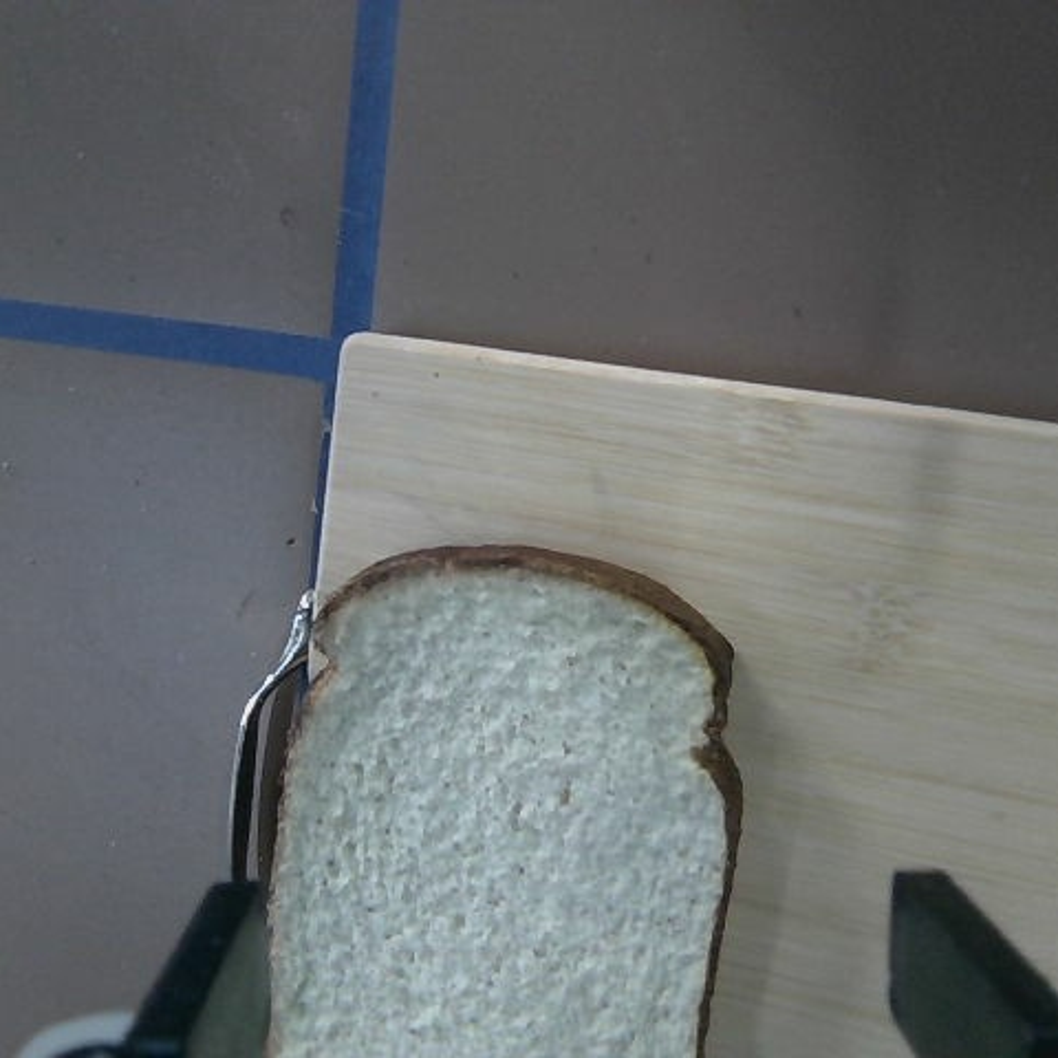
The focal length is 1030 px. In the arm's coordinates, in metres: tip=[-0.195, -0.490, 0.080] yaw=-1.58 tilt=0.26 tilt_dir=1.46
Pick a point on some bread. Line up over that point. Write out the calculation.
Bread: at (508, 827)
Spot straight below the gripper: (621, 785)
Error right in the picture ≈ -0.025 m
Error up in the picture ≈ -0.012 m
Picture right, in the arm's axes = (cos(yaw), sin(yaw)) = (cos(-1.58), sin(-1.58)) = (-0.009, -1.000)
Picture up, in the arm's axes = (-sin(yaw), cos(yaw)) = (1.000, -0.009)
Move = error right × picture right + error up × picture up = -0.025 × (-0.009, -1.000) + (-0.012) × (1.000, -0.009) = (-0.012, 0.025) m
Target = tip + move = (-0.195, -0.490) + (-0.012, 0.025) = (-0.207, -0.465) m
Length of the move = √((-0.012)² + 0.025²) = 0.028 m
Already lined up (within 0.02 m)? 0.028 ≥ 0.02, so no
